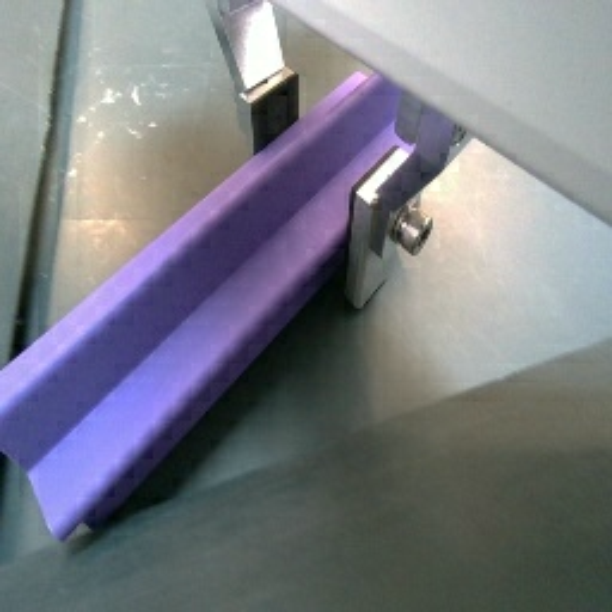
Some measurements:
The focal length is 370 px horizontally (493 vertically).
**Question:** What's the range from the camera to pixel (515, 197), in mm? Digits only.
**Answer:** 162

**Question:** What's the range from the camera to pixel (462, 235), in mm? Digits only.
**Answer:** 154

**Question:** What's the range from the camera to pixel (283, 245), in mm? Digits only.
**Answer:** 136

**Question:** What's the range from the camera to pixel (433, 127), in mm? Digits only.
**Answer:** 112

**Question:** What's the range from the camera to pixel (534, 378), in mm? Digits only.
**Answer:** 110

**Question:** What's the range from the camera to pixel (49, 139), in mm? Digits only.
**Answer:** 186

